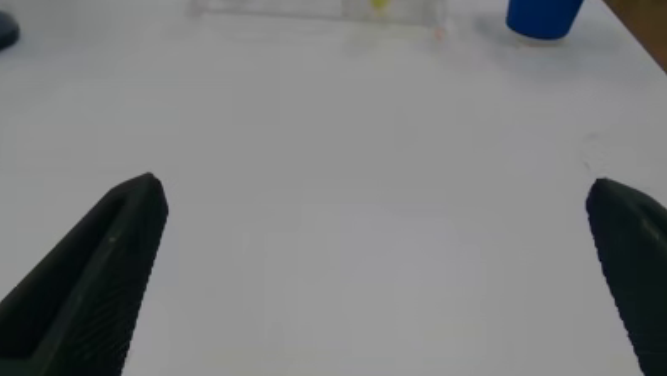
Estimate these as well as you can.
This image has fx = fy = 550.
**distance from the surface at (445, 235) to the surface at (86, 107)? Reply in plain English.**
Looks like 26.8 cm.

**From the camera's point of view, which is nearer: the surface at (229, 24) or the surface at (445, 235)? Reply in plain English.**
The nearer one is the surface at (445, 235).

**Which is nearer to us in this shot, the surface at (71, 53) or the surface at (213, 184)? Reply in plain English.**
Pretty sure it's the surface at (213, 184).

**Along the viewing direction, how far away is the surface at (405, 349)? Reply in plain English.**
Estimated at 25.5 cm.

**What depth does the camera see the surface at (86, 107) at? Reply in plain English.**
It's 39.5 cm away.

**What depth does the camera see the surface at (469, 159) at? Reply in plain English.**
Maybe 37.0 cm.

